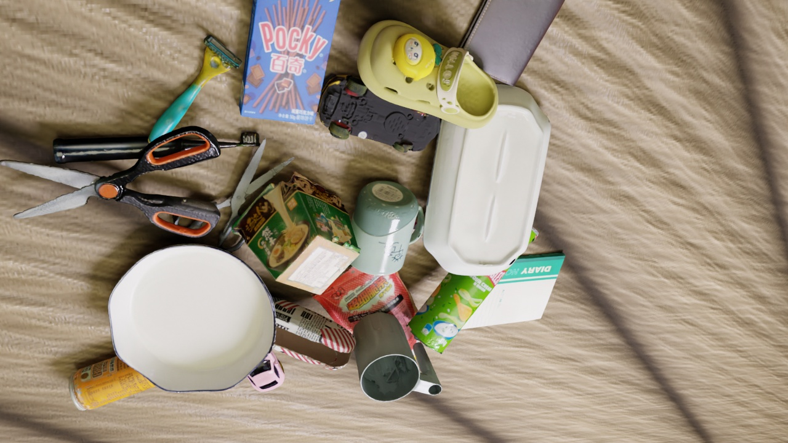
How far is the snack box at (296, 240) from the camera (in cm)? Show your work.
Edge pixels: (262, 192), (342, 272)
Physical size parallel to the image plane ≈ 14.1 cm
Size in pixels = √((342 − 262)² + (272 − 192)²) = 113 px
Focal length ≈ 560 px
Distance from the camera = focal length × physical size / size in pixels = 560 × 14.1 / 113 = 69.9 cm
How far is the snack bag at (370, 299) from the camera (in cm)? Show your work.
Edge pixels: (315, 295), (411, 319)
Physical size parallel to the image plane ≈ 15.3 cm
Size in pixels = √((411 − 315)² + (319 − 295)²) = 99 px
Distance from the camera = focal length × physical size / size in pixels = 560 × 15.3 / 99 = 86.5 cm
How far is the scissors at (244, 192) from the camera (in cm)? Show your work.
Edge pixels: (291, 157), (219, 245)
Physical size parallel to the image plane ≈ 14.1 cm
Size in pixels = √((291 − 219)² + (245 − 157)²) = 114 px
Distance from the camera = focal length × physical size / size in pixels = 560 × 14.1 / 114 = 69.3 cm
